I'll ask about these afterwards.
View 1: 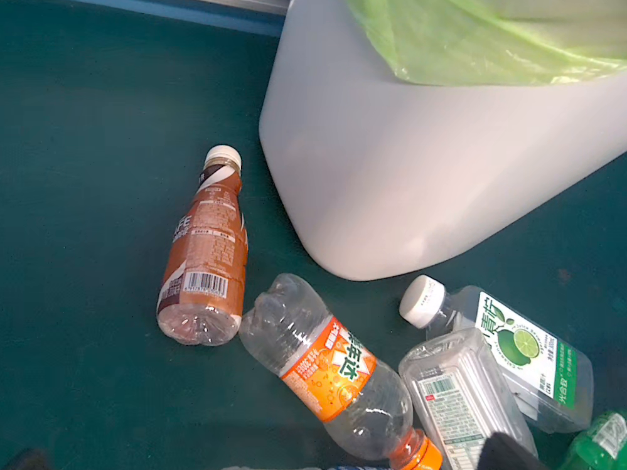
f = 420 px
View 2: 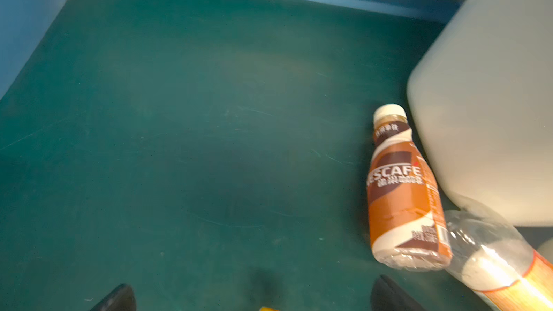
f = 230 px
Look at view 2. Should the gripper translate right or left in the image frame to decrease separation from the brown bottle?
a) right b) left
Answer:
a
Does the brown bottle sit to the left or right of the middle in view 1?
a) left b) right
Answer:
a
